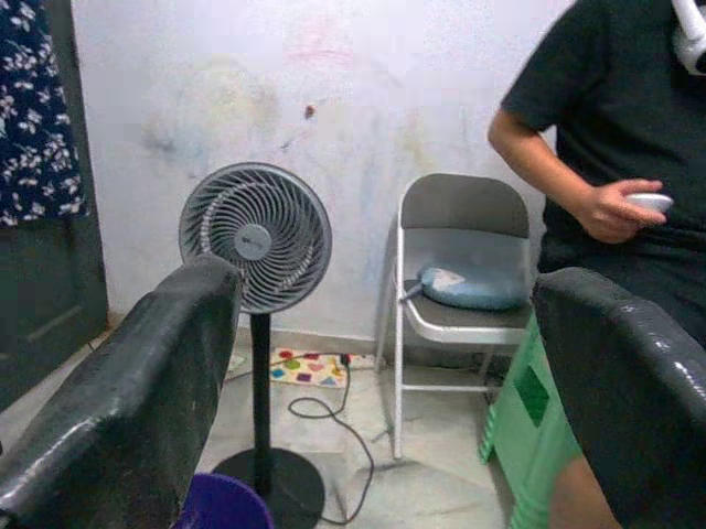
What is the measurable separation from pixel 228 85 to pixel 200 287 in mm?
1459

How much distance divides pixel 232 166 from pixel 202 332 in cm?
72.3

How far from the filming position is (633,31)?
2.525 feet

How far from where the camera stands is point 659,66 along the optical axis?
76.6 centimetres

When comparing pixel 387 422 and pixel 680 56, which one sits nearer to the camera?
pixel 680 56

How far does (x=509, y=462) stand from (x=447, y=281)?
0.466 metres

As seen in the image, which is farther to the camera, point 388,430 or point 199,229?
point 388,430

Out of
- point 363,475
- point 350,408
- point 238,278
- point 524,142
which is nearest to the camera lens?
point 238,278

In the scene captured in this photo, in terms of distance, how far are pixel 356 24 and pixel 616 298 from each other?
140.1 centimetres

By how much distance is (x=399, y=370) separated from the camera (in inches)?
48.20

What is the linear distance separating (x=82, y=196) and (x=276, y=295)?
0.884 metres

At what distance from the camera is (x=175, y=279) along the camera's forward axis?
0.079 meters

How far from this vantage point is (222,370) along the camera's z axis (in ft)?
0.285

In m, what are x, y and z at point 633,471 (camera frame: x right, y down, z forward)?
(0.043, 0.032, 0.069)

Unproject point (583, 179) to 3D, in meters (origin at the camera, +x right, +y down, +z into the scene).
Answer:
(0.447, -0.158, 0.878)

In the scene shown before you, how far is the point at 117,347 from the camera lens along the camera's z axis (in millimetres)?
62

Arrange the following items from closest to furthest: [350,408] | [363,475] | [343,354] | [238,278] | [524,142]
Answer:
1. [238,278]
2. [524,142]
3. [363,475]
4. [350,408]
5. [343,354]

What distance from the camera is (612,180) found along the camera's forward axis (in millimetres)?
831

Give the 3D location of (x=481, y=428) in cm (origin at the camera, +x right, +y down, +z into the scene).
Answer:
(37.3, 49.5, 131.7)

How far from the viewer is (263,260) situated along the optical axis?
2.537 feet

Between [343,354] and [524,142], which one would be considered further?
[343,354]

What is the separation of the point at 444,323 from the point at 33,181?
3.769 feet

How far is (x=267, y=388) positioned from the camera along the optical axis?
93.8 centimetres
